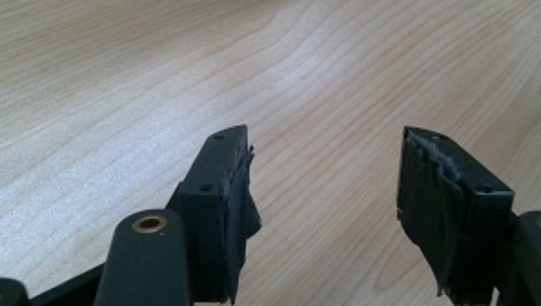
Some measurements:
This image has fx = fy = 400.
How far from the camera would you say the point at <17, 172> is? (in meters)
Close to 0.139 meters.
How far away from the viewer does the point at <456, 11> sit? (in meters)
It's about 0.252 meters away.
The point at <266, 142> — depth? (in meters)
That's 0.175 meters.
Does the point at <507, 259> or the point at <31, 266> sit farther from the camera?
The point at <31, 266>.
